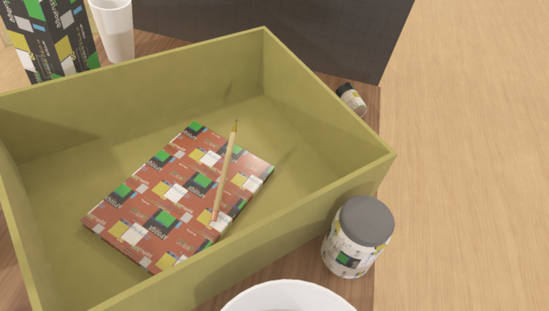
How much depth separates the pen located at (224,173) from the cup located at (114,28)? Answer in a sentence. Relative to the camera, the cup located at (114,28) is deeper than the pen located at (224,173) by 126 mm.
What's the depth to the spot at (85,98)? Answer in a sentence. From the lens, the spot at (85,98) is about 513 mm away.
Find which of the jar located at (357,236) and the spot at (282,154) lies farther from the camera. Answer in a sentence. Comparing the spot at (282,154) and the jar located at (357,236), the more distant object is the spot at (282,154).
